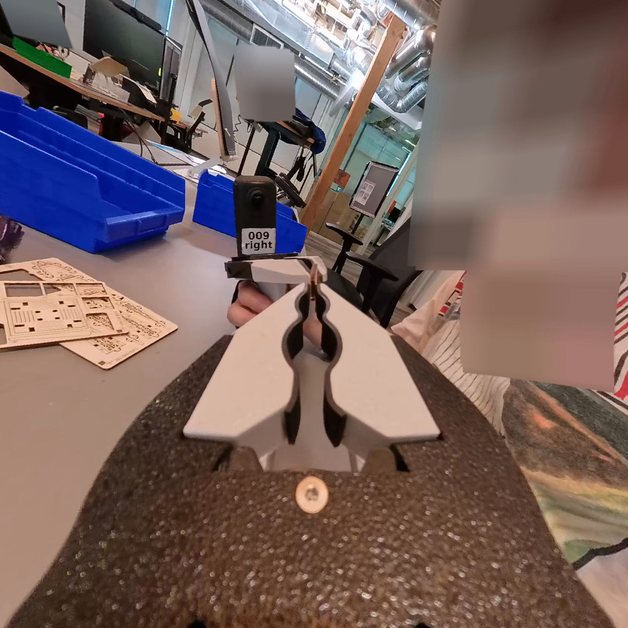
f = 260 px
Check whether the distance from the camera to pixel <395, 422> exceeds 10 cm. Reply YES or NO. NO
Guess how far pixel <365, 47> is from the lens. Pixel <365, 47> sits about 387.8 cm away.
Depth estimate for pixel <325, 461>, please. It's about 24.7 cm away.
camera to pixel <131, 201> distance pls 48.9 cm from the camera.
